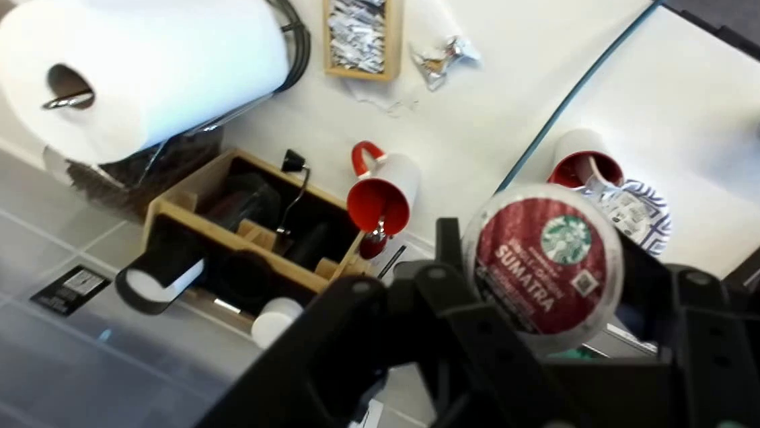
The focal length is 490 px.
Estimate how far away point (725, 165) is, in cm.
67.1
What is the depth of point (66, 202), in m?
0.726
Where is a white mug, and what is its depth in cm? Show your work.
Location: (381, 197)
Edges: (354, 184), (416, 194)
Span in the image = sqrt((416 - 354)^2 + (194 - 184)^2) = 63 px
Actual span ≈ 8.5 cm
Distance = focal length * actual span / span in the image = 490 * 8.5 / 63 = 66.1 cm
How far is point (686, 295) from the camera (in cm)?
11.6
